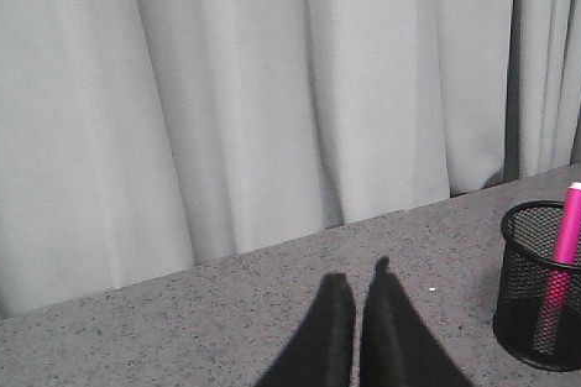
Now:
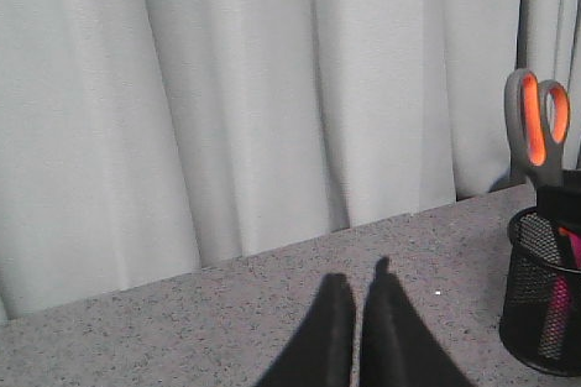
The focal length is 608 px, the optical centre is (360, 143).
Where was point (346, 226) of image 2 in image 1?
[340, 223]
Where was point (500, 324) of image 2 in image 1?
[493, 320]
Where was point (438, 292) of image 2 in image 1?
[432, 288]
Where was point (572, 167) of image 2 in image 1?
[566, 163]
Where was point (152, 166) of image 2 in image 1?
[145, 164]
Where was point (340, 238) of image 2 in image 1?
[334, 235]
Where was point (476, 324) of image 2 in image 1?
[470, 320]
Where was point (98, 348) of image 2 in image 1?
[91, 346]
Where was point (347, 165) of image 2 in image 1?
[341, 162]
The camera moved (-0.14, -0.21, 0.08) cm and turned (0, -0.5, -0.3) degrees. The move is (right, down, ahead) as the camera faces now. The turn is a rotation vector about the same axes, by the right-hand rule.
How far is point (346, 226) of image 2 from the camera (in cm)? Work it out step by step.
In image 1: (340, 223)
Lens distortion: small
Corrected for the turn = (340, 223) rotated by (0, 0.5, 0.3) degrees = (345, 223)
Parallax in y = 223 - 226 = -3 px, too small to triangulate
Depth by eye ≈ 64.9 cm
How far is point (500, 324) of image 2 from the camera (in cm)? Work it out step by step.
In image 1: (493, 320)
Lens distortion: small
Corrected for the turn = (493, 320) rotated by (0, 0.5, 0.3) degrees = (498, 321)
Parallax in y = 321 - 324 = -3 px, too small to triangulate
Depth by eye ≈ 49.4 cm
